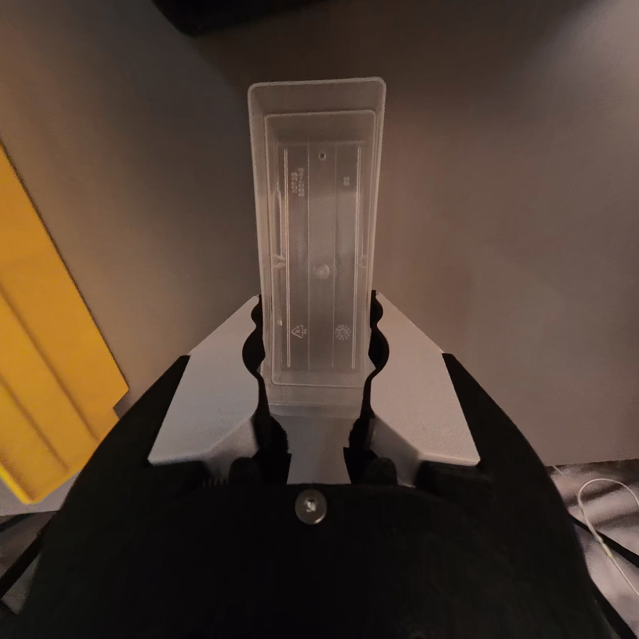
Could you check which is nearer to the camera, the point at (285, 580) or the point at (167, 138)?
The point at (285, 580).
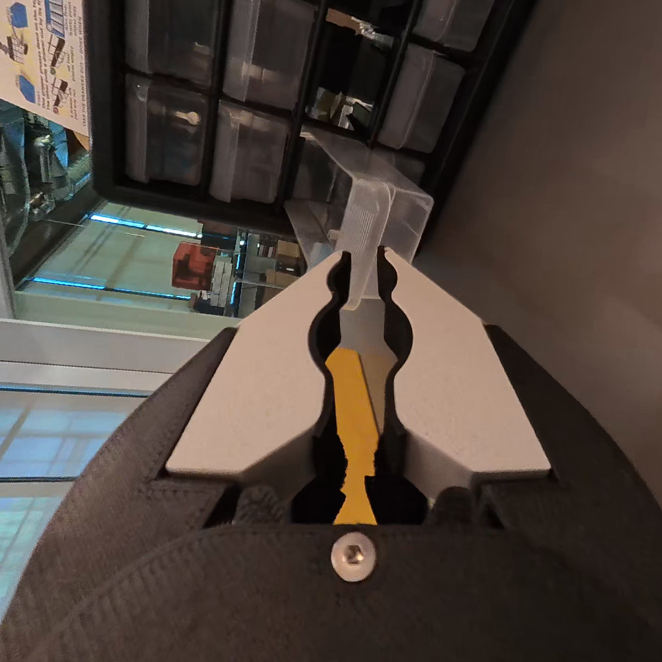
Could you check which is nearer to the camera, the point at (396, 624) or the point at (4, 402)?
The point at (396, 624).
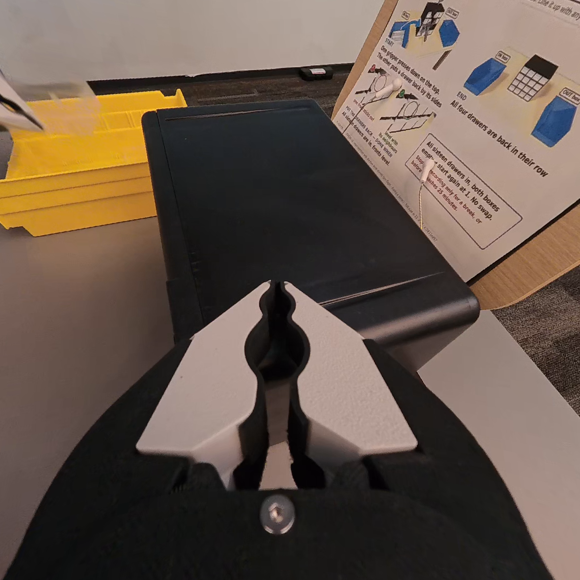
Could you check which is nearer to the camera, the point at (157, 198) or the point at (460, 369)?
The point at (157, 198).
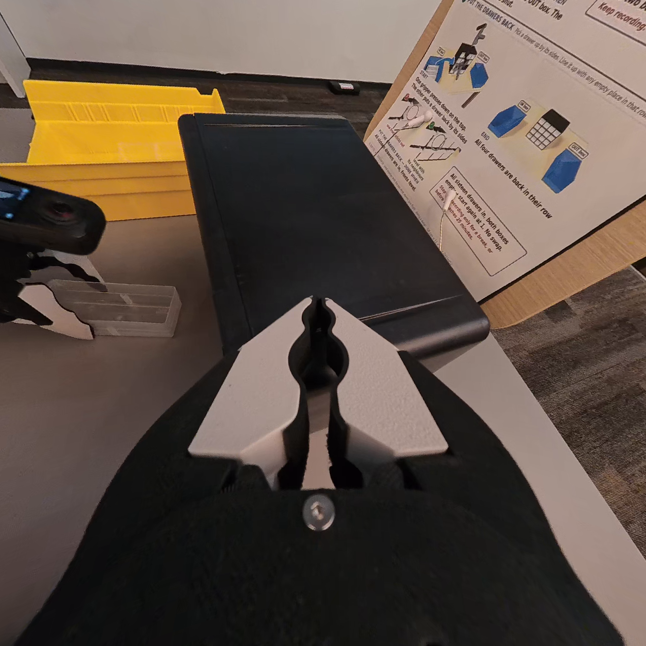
Could you check which is nearer to the camera, the point at (437, 278) or the point at (639, 582)?
The point at (437, 278).
